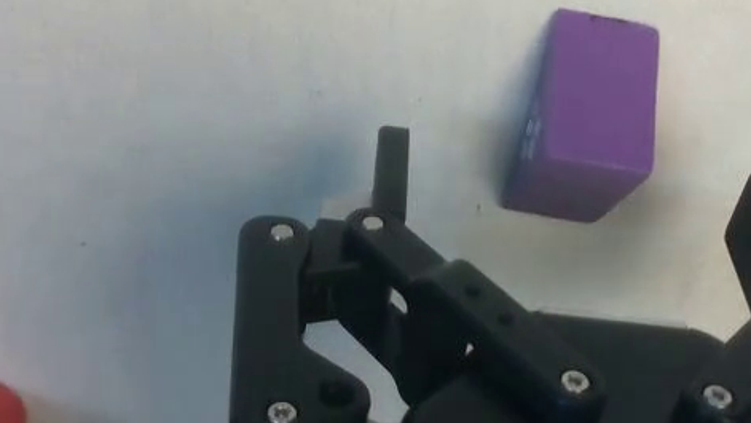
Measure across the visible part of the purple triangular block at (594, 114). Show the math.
Actual size ≈ 5.7 cm
Edge pixels: (565, 219), (621, 19)
Apparent size = √((621 − 565)² + (219 − 19)²) = 208 px
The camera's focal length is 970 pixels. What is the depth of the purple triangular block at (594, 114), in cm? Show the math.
Depth = focal length × actual size / apparent size = 970 × 5.7 / 208 = 26.6 cm
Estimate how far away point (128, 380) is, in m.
0.309
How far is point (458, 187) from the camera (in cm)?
28.0
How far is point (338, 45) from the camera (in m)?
0.255
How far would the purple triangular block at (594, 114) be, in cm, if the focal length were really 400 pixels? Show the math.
Depth = focal length × actual size / apparent size = 400 × 5.7 / 208 = 11.0 cm
